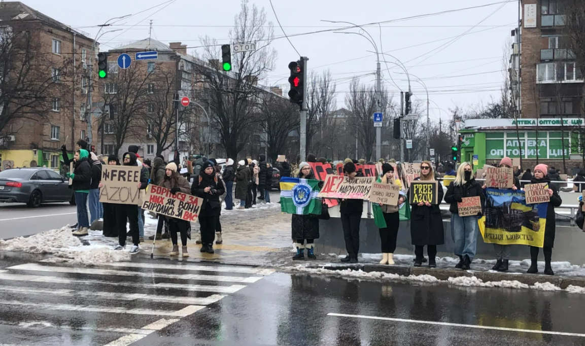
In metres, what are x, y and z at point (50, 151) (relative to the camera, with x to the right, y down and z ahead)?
(-21.78, -1.94, 54.41)

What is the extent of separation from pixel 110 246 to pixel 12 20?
34035 mm

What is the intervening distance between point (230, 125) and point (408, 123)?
656 inches

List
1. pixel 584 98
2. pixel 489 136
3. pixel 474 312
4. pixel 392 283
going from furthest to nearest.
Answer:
1. pixel 489 136
2. pixel 584 98
3. pixel 392 283
4. pixel 474 312

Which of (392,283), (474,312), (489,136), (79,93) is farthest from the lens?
(79,93)

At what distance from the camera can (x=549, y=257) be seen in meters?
10.2

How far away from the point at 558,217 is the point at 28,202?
58.9 feet

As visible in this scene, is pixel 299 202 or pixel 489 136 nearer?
pixel 299 202

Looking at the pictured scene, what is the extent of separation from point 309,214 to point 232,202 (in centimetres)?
1079

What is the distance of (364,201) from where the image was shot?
11688 millimetres

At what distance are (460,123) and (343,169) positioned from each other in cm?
3975

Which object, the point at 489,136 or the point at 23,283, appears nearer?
the point at 23,283

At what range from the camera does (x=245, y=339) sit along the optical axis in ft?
20.6

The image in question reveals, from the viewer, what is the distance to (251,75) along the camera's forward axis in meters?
49.6

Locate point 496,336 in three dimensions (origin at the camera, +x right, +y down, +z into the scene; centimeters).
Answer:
(221, 177, 654)

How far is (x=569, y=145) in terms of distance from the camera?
44469 mm

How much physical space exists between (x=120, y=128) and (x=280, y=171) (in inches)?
1345

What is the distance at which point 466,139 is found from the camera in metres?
49.1

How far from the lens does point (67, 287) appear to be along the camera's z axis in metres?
8.72

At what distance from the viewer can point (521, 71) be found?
178ft

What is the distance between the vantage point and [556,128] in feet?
152

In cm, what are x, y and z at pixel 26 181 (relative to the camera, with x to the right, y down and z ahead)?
(-969, 30, 2194)

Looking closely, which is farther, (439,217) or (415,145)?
(415,145)
